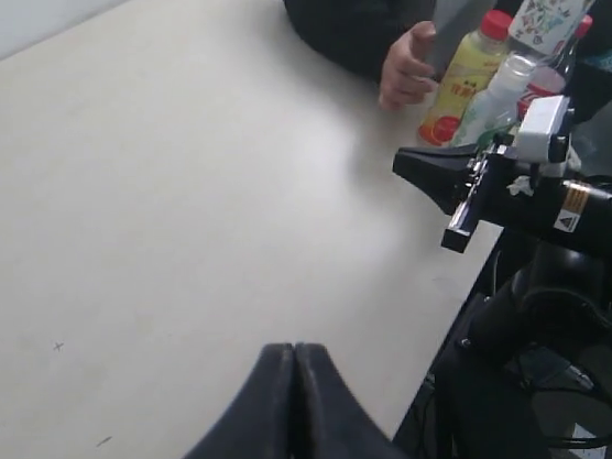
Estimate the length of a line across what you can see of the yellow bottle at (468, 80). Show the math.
Real size ≈ 5.3 cm
Edges: (448, 68), (482, 88)
Size in the image = √((482 − 448)² + (88 − 68)²) = 39 px
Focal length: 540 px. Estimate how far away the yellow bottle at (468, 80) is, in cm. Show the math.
Depth = focal length × real size ÷ size in the image = 540 × 5.3 ÷ 39 = 73.4 cm
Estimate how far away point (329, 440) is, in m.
0.079
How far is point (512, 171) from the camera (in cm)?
47.0
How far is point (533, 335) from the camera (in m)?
0.531
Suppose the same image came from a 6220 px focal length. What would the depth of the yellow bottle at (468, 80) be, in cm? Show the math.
Depth = focal length × real size ÷ size in the image = 6220 × 5.3 ÷ 39 = 845.3 cm
